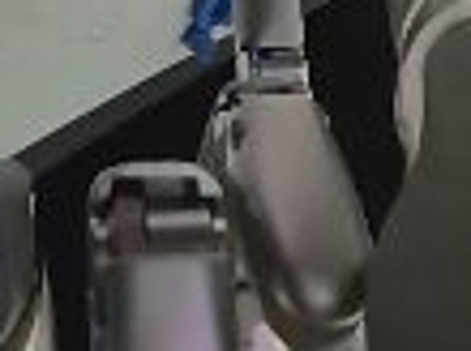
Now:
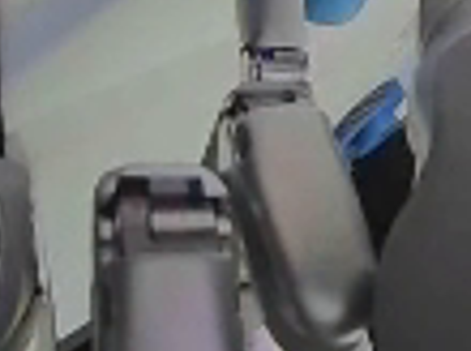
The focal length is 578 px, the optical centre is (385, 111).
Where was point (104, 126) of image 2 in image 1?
out of view
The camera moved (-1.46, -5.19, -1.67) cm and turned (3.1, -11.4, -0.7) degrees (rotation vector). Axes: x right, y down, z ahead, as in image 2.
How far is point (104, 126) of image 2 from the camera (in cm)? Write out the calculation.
Match in image 1: out of view, so can't triangulate
Depth ≈ 17.3 cm
